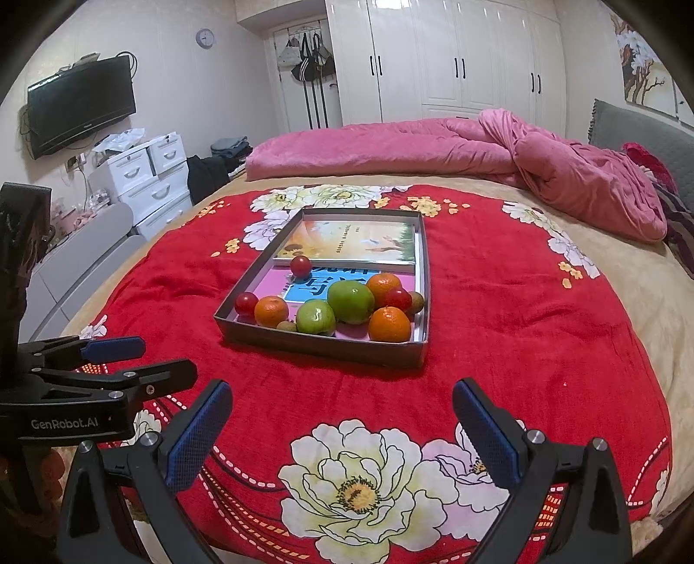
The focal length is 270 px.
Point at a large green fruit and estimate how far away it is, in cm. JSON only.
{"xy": [350, 298], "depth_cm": 26.7}
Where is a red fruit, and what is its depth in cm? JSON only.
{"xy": [398, 298], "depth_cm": 26.8}
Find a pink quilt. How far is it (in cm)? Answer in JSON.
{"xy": [488, 151], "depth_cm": 63.8}
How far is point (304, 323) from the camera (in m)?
0.250
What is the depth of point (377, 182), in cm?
67.4
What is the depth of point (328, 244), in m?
0.408
